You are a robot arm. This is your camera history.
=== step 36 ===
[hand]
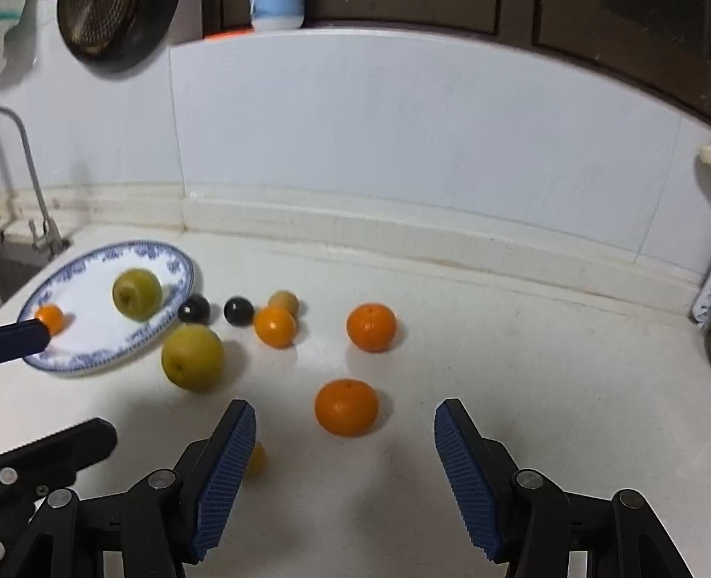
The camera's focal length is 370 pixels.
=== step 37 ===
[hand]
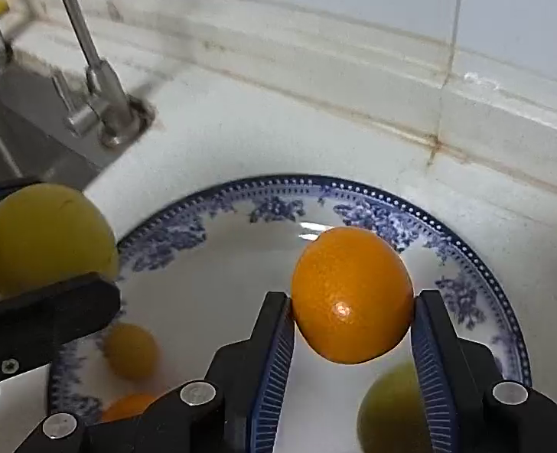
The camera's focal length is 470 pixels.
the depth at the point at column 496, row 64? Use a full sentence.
The point at column 496, row 64 has a depth from the camera of 226 millimeters.
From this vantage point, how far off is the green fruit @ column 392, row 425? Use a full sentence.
The green fruit @ column 392, row 425 lies at roughly 147 millimeters from the camera.
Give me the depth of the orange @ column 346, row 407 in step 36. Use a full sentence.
The distance between the lens and the orange @ column 346, row 407 in step 36 is 226 millimeters.
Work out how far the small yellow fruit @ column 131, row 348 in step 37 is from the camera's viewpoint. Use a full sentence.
The scene depth at the small yellow fruit @ column 131, row 348 in step 37 is 204 millimeters.
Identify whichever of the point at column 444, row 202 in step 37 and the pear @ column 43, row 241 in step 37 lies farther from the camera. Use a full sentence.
Comparing the pear @ column 43, row 241 in step 37 and the point at column 444, row 202 in step 37, the more distant object is the point at column 444, row 202 in step 37.
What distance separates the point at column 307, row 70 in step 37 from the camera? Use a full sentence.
The estimated depth of the point at column 307, row 70 in step 37 from the camera is 299 millimeters.
